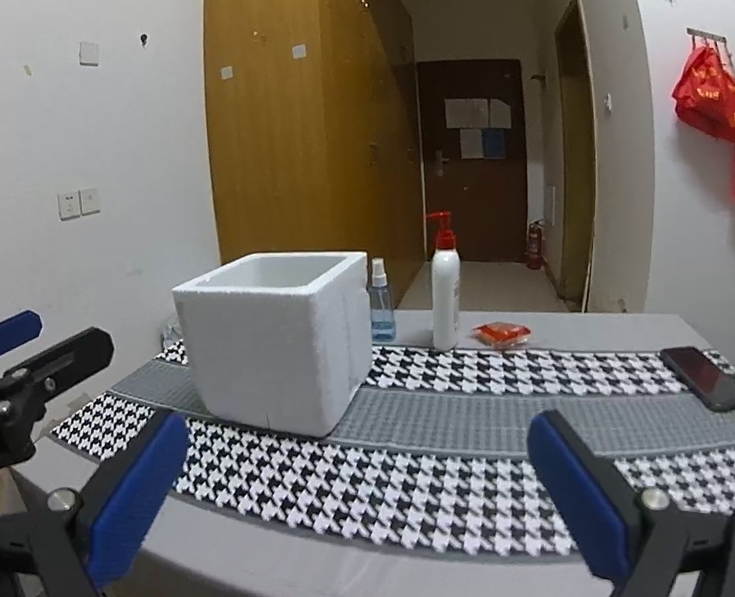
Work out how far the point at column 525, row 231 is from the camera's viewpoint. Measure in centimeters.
385.7 centimeters.
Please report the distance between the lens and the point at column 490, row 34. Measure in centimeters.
328.7 centimeters.
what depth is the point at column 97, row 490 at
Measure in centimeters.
6.6 centimeters.
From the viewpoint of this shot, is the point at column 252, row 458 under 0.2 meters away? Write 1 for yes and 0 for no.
0
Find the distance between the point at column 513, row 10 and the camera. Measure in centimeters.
311.6 centimeters.
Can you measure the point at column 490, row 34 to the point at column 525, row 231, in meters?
2.051 meters.
